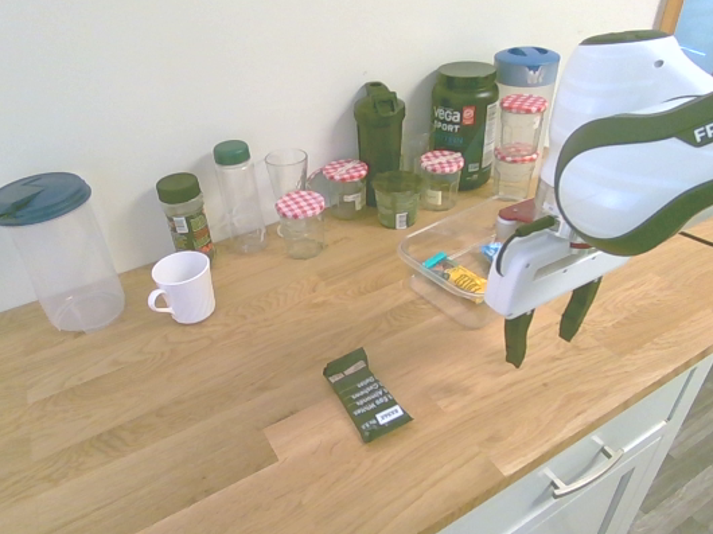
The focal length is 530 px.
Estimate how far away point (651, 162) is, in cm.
33.4
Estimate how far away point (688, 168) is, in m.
0.32
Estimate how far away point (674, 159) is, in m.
0.33
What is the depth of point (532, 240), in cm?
50.5
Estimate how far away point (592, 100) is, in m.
0.44
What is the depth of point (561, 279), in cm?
54.0
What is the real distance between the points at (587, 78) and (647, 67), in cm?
4.3
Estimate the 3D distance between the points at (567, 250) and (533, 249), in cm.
5.0
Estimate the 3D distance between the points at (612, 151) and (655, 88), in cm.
11.4
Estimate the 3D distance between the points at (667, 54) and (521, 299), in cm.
23.5
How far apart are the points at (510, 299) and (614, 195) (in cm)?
17.5
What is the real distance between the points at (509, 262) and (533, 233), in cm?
3.6
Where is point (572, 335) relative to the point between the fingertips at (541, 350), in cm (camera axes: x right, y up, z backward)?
3.9, 1.7, -0.4
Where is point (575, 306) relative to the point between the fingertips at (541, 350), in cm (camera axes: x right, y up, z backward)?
3.4, 5.4, 1.3
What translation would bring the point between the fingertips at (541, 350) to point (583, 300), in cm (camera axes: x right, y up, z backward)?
3.8, 6.1, 2.5
